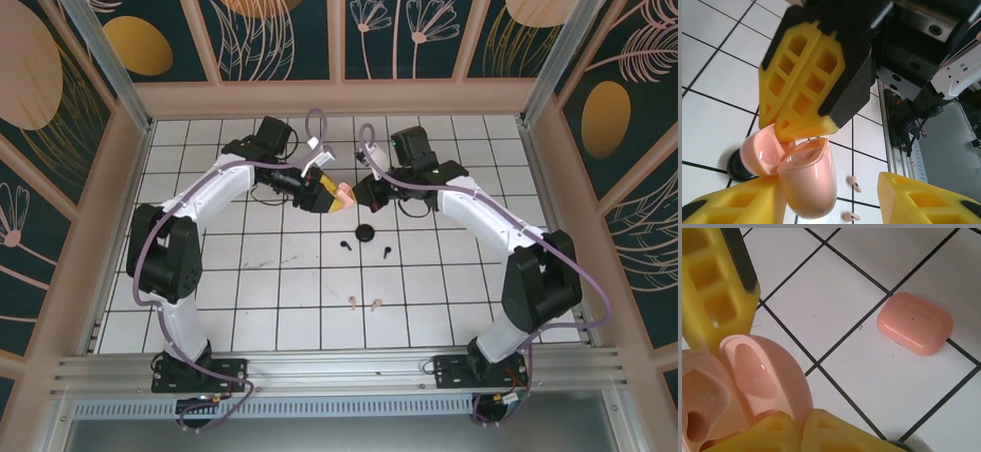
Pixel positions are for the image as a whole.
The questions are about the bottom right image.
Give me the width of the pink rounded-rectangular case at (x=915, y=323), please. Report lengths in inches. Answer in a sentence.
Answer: The pink rounded-rectangular case at (x=915, y=323) is approximately 2.3in in width.
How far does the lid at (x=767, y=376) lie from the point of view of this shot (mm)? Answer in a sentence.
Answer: The distance between the lens and the lid at (x=767, y=376) is 86mm.
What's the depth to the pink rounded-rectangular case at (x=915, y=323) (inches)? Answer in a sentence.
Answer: The distance from the camera to the pink rounded-rectangular case at (x=915, y=323) is 9.7in.
